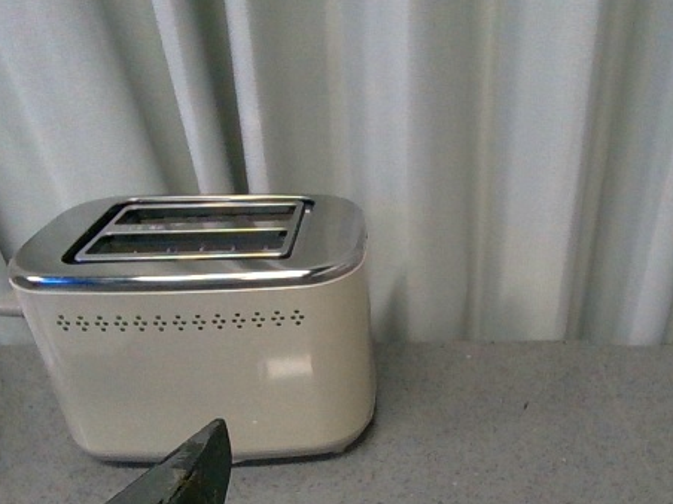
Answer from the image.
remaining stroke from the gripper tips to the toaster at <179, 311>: 0.266 m
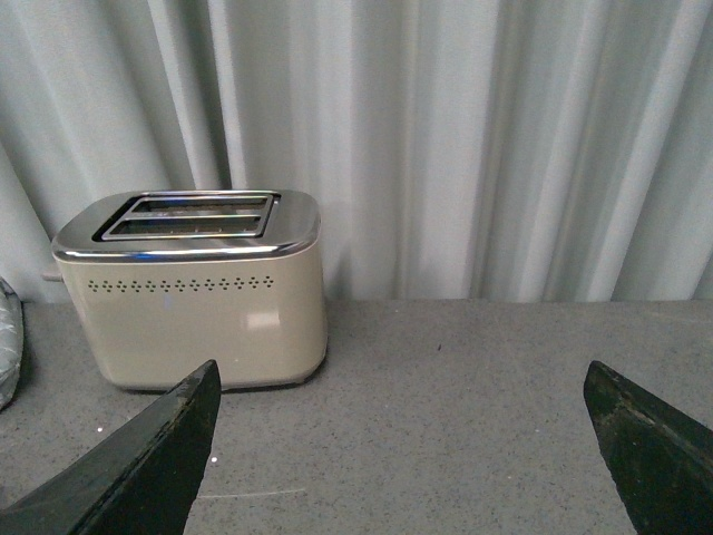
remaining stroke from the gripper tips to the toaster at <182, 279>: 0.267 m
